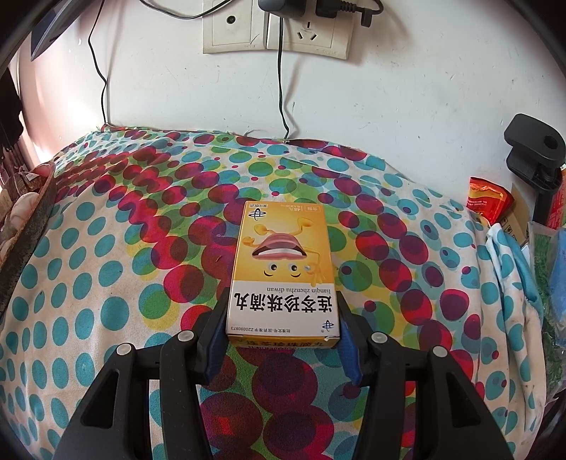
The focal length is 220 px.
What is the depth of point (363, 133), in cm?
22.4
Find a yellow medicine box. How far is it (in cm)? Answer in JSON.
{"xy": [283, 268], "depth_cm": 10.9}
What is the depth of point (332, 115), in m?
0.220
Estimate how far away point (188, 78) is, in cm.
22.2
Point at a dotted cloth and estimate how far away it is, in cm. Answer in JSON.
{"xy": [105, 247], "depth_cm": 14.7}
